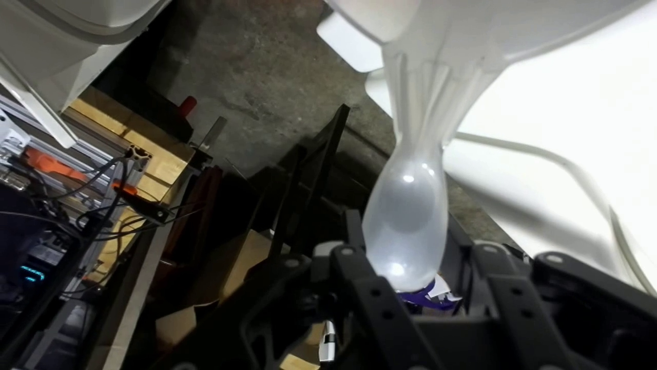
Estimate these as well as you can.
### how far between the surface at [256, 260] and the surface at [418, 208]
It's about 131.1 cm.

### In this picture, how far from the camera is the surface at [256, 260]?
Depth: 139.4 cm.

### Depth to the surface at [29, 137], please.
Approximately 56.4 cm.

